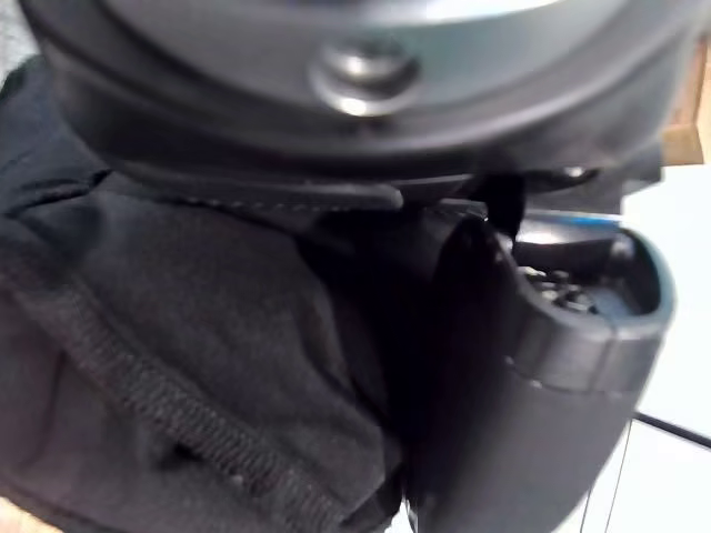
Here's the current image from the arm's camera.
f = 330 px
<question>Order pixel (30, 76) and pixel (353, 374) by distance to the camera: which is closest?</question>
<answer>pixel (353, 374)</answer>
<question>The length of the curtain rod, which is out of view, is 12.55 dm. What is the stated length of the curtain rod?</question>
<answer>12.55 dm.</answer>
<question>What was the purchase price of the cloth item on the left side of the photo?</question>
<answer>The photo does not show its purchase price, so I cannot tell.</answer>
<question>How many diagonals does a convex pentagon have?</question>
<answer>Five diagonals.</answer>
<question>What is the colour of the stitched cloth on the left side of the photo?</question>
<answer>Black.</answer>
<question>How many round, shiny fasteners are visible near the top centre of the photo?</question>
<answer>One.</answer>
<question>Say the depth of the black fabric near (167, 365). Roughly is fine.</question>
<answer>roughly 7 centimeters</answer>
